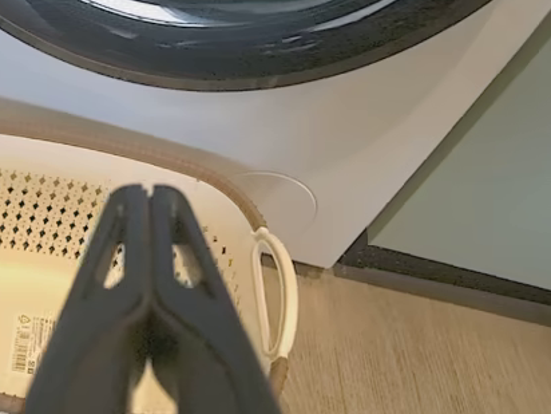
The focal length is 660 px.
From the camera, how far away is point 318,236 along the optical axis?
68.5cm

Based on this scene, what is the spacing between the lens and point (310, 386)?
0.665 metres

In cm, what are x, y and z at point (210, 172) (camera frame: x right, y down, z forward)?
(-5.5, -2.9, 56.1)

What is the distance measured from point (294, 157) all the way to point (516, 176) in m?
0.198

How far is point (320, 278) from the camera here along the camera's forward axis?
75.8 centimetres

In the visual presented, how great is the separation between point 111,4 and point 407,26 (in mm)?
201

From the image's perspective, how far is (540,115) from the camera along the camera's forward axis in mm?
570

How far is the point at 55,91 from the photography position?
52.0 cm

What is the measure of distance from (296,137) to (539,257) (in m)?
0.307

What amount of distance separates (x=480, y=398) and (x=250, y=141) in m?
0.381

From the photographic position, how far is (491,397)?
761 mm

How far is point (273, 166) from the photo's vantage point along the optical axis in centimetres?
60.1

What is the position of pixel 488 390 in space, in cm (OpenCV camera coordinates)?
(21.7, 18.8, 76.4)

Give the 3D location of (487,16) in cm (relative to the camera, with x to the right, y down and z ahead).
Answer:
(15.1, -13.7, 48.8)

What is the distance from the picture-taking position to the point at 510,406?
0.763 meters

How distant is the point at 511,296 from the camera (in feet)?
2.652
